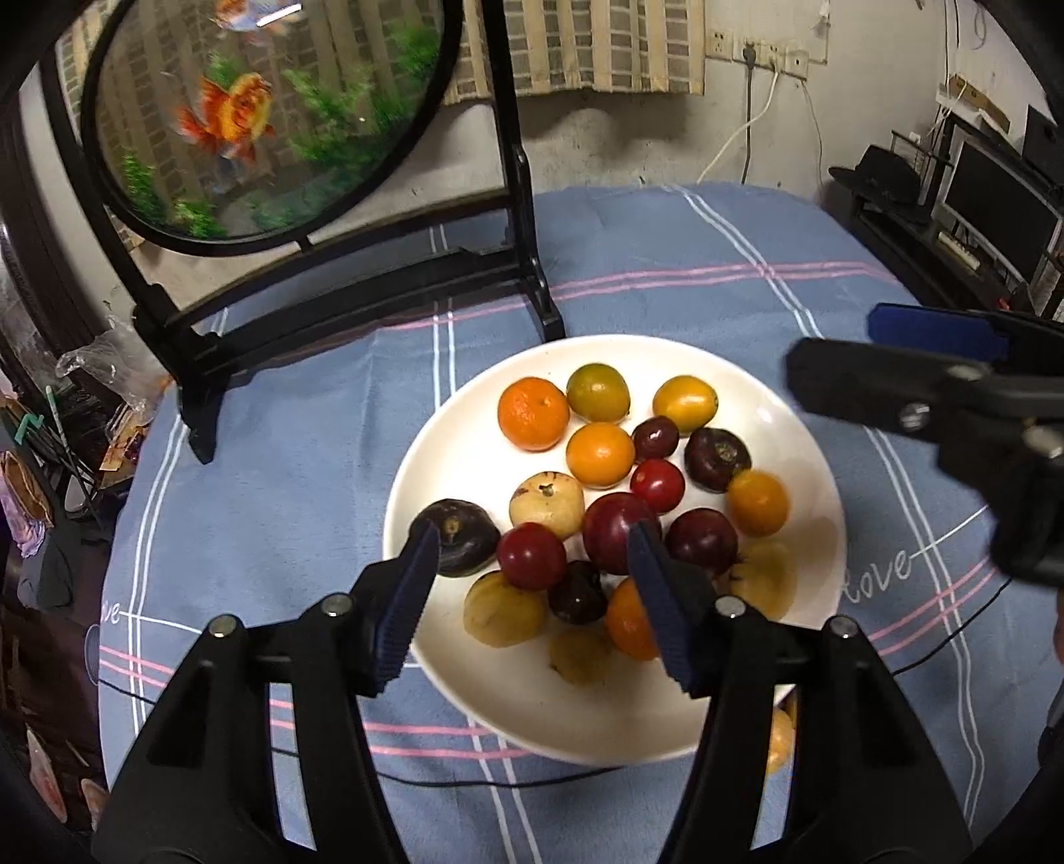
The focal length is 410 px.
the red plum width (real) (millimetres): 30
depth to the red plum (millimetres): 174
